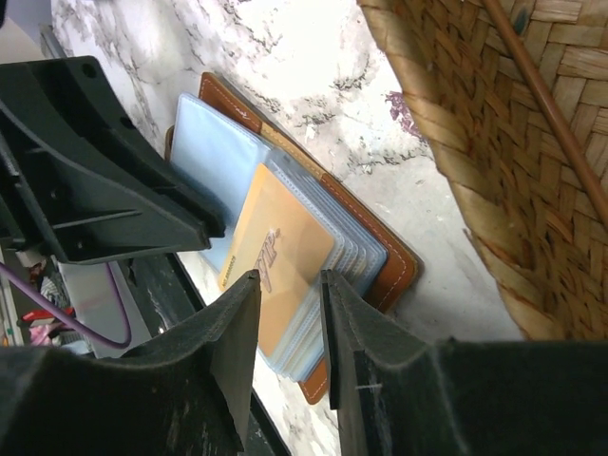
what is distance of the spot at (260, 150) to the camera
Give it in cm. That's 17.2 centimeters.
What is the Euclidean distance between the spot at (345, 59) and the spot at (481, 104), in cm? ~7.2 centimeters
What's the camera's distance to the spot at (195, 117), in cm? That's 19.1 centimeters.
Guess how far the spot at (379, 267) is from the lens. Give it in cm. Roughly 14.0 centimeters.
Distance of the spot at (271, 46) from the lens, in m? 0.171 meters, roughly.
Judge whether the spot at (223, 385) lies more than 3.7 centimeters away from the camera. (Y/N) Y
